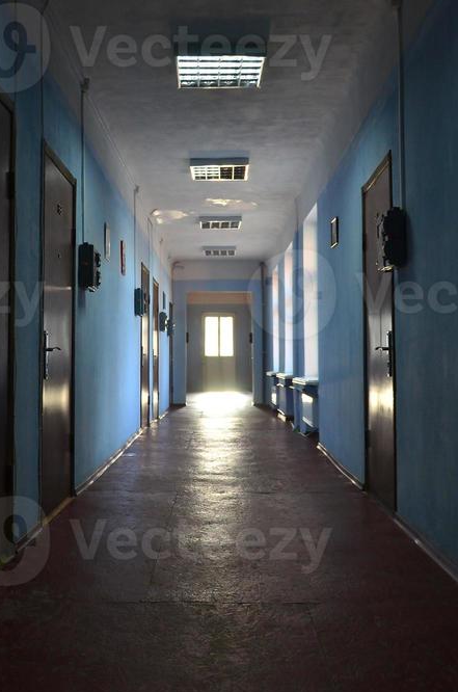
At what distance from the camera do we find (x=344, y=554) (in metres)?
3.57

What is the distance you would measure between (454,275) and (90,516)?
251cm

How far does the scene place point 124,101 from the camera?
565 centimetres

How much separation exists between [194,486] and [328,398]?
2.05 m

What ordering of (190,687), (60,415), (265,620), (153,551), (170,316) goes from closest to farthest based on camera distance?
(190,687)
(265,620)
(153,551)
(60,415)
(170,316)

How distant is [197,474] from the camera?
19.4ft

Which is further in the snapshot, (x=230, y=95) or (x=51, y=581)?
(x=230, y=95)

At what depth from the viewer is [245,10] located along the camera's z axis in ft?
14.0

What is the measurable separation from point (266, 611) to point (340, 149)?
421 cm

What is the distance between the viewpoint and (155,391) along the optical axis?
438 inches

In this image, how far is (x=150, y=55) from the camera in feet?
15.8

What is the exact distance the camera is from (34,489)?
3.94 meters

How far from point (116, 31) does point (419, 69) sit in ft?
6.35

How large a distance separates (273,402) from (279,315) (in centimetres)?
198

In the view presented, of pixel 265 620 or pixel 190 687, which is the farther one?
pixel 265 620

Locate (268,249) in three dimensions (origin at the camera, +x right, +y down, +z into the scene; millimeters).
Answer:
(694, -1701, 12996)

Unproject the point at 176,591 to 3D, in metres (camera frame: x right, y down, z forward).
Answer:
(-0.21, 0.99, 3.01)

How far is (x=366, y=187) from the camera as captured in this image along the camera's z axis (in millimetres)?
5044

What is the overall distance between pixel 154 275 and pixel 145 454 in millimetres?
4264

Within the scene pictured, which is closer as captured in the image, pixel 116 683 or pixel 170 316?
pixel 116 683

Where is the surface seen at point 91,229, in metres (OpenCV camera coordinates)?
(-1.06, -0.91, 5.63)

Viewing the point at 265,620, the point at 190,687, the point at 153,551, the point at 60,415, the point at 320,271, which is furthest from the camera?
the point at 320,271

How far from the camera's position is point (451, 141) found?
3.16 meters
